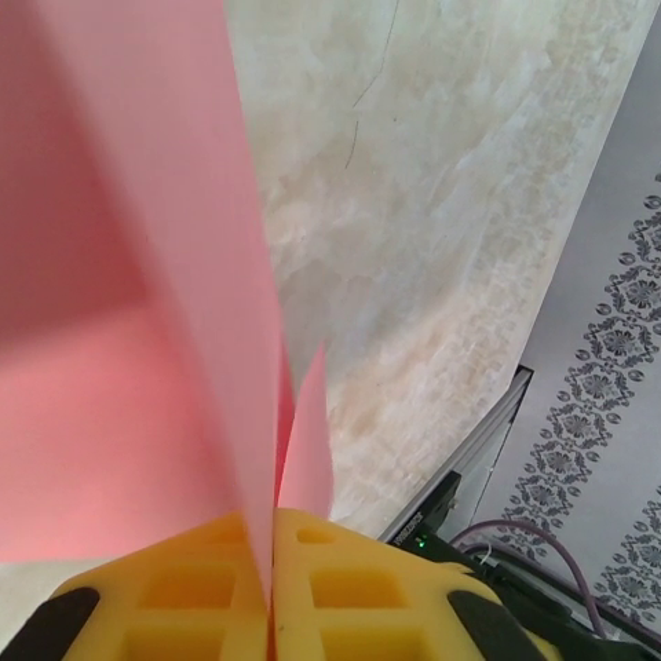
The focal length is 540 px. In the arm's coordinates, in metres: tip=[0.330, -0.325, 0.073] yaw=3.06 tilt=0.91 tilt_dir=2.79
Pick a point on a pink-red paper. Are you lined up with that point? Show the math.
Pink-red paper: at (65, 384)
Where the gripper would land if lowered straight down: (108, 411)
Offset right in the picture ≈ -0.007 m
Offset up in the picture ≈ 0.011 m
Picture right, in the arm's axes = (cos(yaw), sin(yaw)) = (cos(3.06), sin(3.06)) = (-0.997, 0.082)
Picture up, in the arm's axes = (-sin(yaw), cos(yaw)) = (-0.082, -0.997)
Move = offset right * picture right + offset up * picture up = -0.007 * (-0.997, 0.082) + 0.011 * (-0.082, -0.997) = (0.006, -0.012) m
Goal = tip + move = (0.330, -0.325) + (0.006, -0.012) = (0.336, -0.337) m
Distance to move = sqrt(0.006^2 + (-0.012)^2) = 0.013 m
Lined up (within 0.02 m)? 0.013 < 0.02, so yes
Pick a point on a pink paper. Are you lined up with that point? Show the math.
Pink paper: at (307, 478)
Where the gripper would land if lowered straight down: (108, 411)
Offset right in the picture ≈ 0.085 m
Offset up in the picture ≈ -0.112 m
Picture right, in the arm's axes = (cos(yaw), sin(yaw)) = (cos(3.06), sin(3.06)) = (-0.997, 0.082)
Picture up, in the arm's axes = (-sin(yaw), cos(yaw)) = (-0.082, -0.997)
Move = offset right * picture right + offset up * picture up = 0.085 * (-0.997, 0.082) + (-0.112) * (-0.082, -0.997) = (-0.076, 0.119) m
Goal = tip + move = (0.330, -0.325) + (-0.076, 0.119) = (0.254, -0.206) m
Distance to move = sqrt((-0.076)^2 + 0.119^2) = 0.141 m
Lined up (within 0.02 m)? 0.141 >= 0.02, so no
